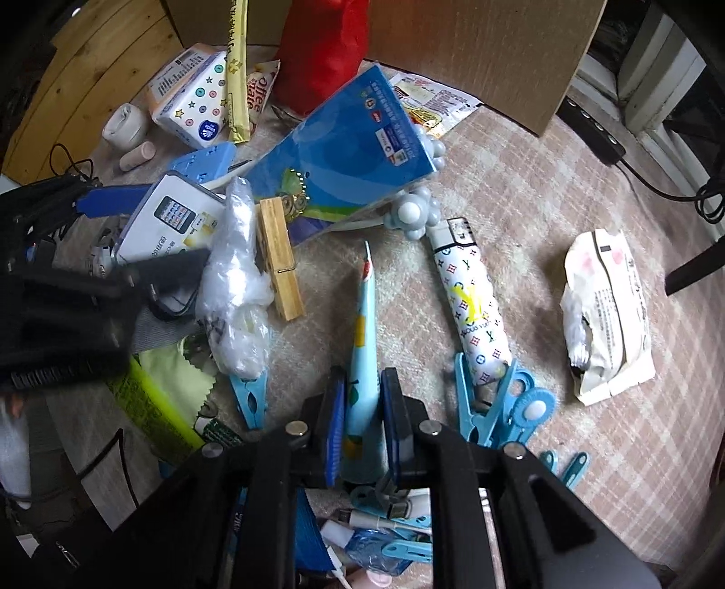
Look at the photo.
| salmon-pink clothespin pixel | Not in view |
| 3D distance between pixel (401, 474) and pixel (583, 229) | 0.160 m |
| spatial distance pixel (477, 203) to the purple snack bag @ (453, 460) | Not in frame |
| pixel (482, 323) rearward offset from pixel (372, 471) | 0.026 m |
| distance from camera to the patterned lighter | 0.121 m |
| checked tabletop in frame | Yes |
